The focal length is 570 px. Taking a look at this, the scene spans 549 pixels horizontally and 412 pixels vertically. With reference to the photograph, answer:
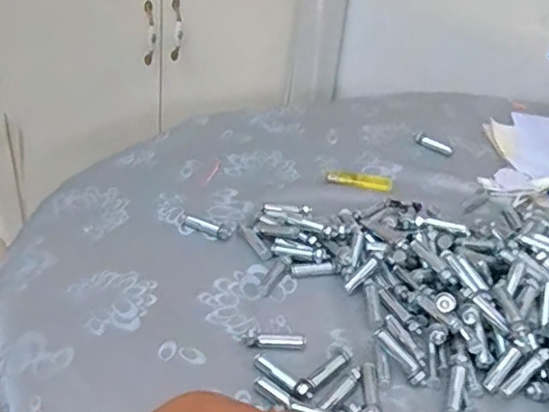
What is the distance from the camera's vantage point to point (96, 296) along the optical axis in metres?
0.505

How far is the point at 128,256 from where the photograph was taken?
0.552 meters

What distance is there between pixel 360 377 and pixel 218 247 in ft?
0.640

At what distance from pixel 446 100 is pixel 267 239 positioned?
453 mm

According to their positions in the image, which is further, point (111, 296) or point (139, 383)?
point (111, 296)

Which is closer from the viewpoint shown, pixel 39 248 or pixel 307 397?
pixel 307 397

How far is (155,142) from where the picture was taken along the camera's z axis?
29.19 inches

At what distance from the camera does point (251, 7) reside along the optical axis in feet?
4.463

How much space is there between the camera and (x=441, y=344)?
0.507 m

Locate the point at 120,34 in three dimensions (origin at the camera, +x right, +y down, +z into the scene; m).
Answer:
(-0.354, -0.392, 1.291)

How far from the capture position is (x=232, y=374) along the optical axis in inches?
18.23

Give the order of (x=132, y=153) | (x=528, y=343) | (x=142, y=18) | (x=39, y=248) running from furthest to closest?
1. (x=142, y=18)
2. (x=132, y=153)
3. (x=39, y=248)
4. (x=528, y=343)

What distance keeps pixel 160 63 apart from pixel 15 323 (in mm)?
963

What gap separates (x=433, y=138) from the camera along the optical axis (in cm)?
80.6

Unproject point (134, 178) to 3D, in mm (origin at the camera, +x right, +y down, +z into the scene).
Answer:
(-164, -33, 658)

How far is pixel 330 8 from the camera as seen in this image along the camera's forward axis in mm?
1400

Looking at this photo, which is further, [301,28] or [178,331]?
[301,28]

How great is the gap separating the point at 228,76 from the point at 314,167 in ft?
2.586

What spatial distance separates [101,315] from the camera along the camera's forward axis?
48.8 cm

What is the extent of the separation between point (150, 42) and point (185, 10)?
0.110 metres

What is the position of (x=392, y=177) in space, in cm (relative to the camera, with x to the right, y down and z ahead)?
(14.2, -3.5, 73.0)

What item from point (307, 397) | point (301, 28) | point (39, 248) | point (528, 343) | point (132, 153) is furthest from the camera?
point (301, 28)

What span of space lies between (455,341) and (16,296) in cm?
39.4
